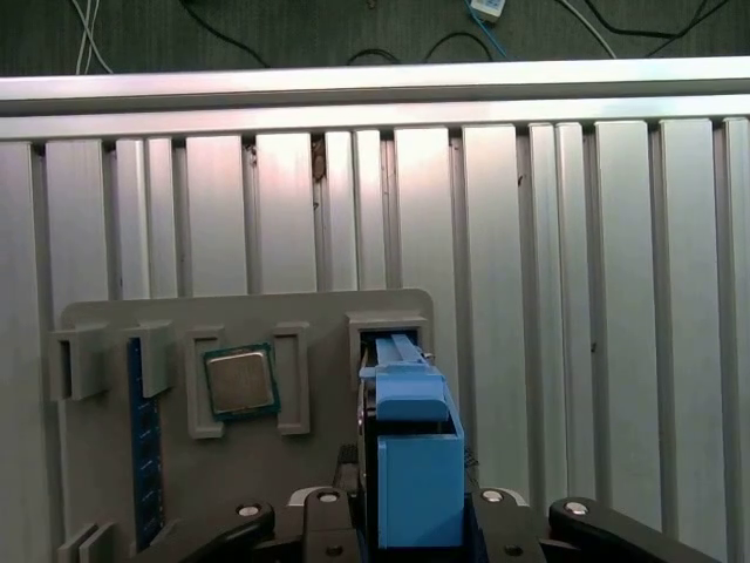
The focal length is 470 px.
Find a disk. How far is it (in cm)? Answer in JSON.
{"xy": [413, 463], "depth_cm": 11.0}
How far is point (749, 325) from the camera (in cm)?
27.9
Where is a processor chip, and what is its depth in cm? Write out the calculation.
Pixel: (240, 381)
Opposite edges: (236, 347), (246, 417)
Size in pixels = √((246 − 236)² + (417 − 347)²) = 71 px
Actual size ≈ 3.8 cm
Distance = focal length × actual size / size in pixels = 470 × 3.8 / 71 = 25.2 cm
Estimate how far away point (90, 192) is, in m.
0.266
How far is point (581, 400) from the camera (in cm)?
27.6
